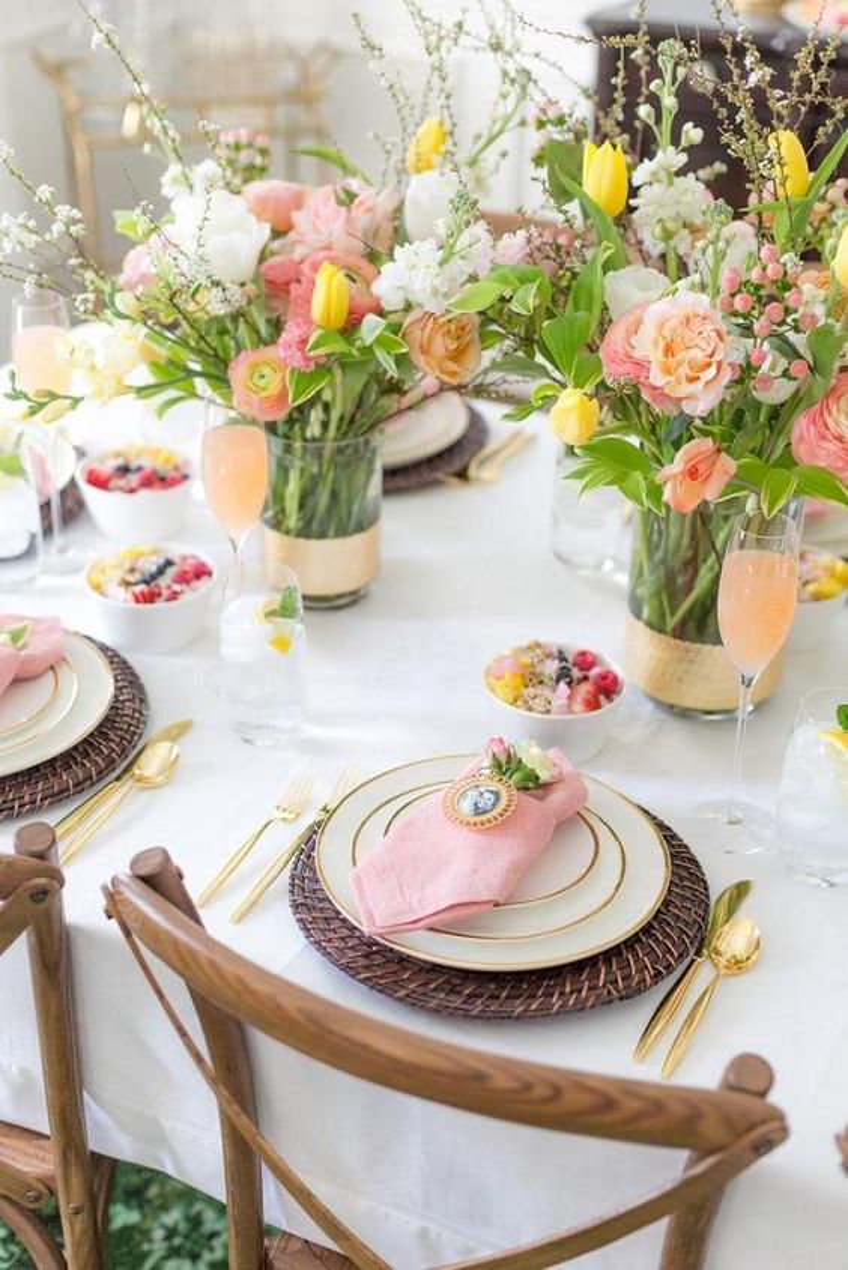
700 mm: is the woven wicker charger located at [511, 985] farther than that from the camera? Yes
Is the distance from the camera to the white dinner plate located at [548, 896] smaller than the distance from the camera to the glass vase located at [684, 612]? Yes
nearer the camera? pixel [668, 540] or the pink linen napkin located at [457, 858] pink linen napkin located at [457, 858]
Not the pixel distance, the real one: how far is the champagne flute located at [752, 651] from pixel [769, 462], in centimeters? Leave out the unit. 15.7
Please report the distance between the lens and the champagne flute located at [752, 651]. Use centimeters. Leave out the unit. 173.5
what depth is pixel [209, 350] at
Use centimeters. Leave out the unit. 196.0
